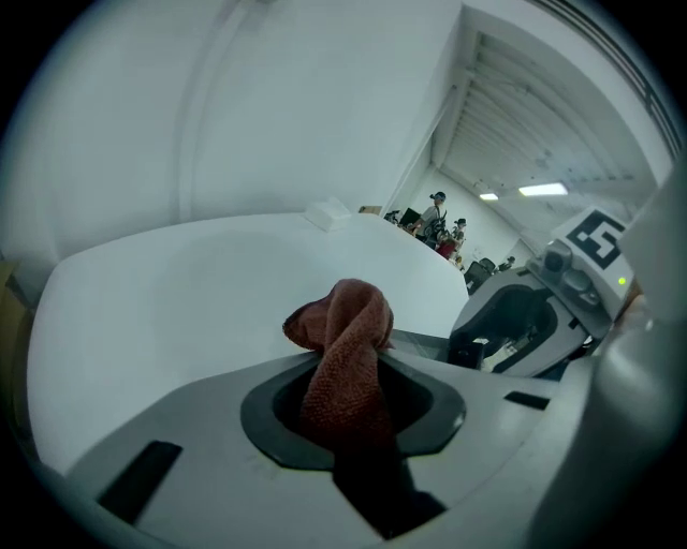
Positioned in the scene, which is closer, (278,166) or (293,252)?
(293,252)

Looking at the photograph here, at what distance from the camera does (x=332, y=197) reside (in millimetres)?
421

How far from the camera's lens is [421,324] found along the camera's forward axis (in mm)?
288

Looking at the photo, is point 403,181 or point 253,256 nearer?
point 253,256

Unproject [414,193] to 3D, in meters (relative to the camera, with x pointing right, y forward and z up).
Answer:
(1.920, 4.162, 2.239)

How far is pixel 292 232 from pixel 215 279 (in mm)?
206

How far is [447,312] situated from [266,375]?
414mm

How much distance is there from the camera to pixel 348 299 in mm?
104

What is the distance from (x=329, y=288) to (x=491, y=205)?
18.287ft

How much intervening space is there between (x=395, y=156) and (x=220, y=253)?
131.5cm

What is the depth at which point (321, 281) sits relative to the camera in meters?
0.271

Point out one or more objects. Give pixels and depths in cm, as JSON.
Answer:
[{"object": "reddish-brown cloth", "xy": [346, 341], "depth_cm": 8.5}]

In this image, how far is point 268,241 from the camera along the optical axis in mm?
292

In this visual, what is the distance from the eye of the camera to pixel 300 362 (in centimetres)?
8.3

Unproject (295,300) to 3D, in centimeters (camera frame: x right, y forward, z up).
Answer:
(-7.3, 22.0, -4.1)

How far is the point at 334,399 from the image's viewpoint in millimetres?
68

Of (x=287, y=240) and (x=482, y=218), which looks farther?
(x=482, y=218)

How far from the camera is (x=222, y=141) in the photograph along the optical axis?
0.216 metres
